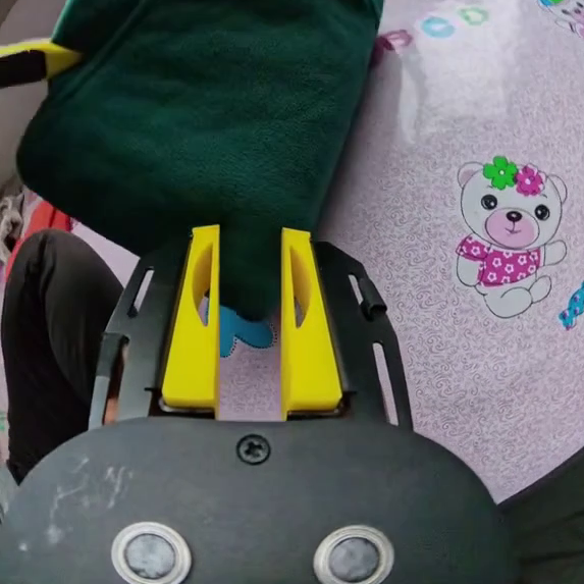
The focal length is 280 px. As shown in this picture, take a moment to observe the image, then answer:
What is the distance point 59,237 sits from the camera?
29.0 cm

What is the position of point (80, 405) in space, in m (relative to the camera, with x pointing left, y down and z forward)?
(0.219, 0.136, 0.246)

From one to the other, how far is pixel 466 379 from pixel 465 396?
15 mm

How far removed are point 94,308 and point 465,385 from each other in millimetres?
376

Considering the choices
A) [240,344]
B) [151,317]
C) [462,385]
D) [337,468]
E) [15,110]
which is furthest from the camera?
[15,110]

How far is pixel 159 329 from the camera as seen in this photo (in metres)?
0.07

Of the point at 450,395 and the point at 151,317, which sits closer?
the point at 151,317

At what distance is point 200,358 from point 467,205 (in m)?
0.26

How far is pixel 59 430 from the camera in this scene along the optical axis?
24.1 cm

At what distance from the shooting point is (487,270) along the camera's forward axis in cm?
21.6

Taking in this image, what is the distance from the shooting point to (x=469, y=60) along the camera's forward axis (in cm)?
21.7

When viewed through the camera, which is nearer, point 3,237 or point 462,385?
point 462,385

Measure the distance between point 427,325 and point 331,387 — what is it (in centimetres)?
19.8

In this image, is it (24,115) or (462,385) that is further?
(24,115)

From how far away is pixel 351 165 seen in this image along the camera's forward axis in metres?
0.27

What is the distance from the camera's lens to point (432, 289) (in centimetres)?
23.6

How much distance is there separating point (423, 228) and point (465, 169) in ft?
0.23

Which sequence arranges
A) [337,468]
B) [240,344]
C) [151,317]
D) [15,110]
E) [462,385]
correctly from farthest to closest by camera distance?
[15,110], [240,344], [462,385], [151,317], [337,468]

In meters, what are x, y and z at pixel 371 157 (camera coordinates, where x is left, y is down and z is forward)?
(-0.085, -0.133, 0.265)

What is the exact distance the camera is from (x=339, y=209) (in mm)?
276

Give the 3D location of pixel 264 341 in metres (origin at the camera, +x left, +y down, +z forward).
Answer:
(0.027, 0.052, 0.293)

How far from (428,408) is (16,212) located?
47.45 inches

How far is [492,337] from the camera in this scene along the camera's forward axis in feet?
0.69
